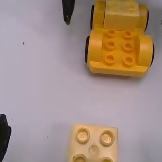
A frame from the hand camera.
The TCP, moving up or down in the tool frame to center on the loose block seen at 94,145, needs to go 0.9in down.
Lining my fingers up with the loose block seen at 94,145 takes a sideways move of 0.2in to the right.
